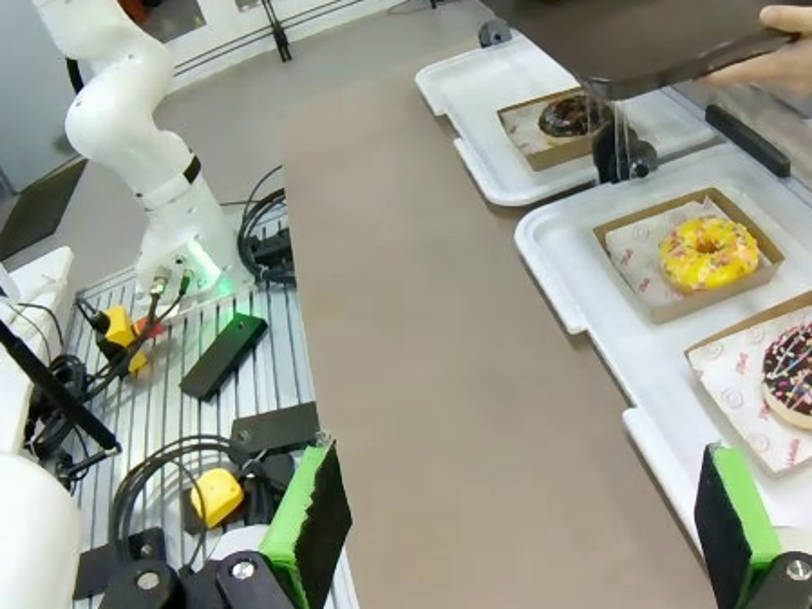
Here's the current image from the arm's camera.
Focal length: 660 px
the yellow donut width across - 9.3cm
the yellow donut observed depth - 59.0cm
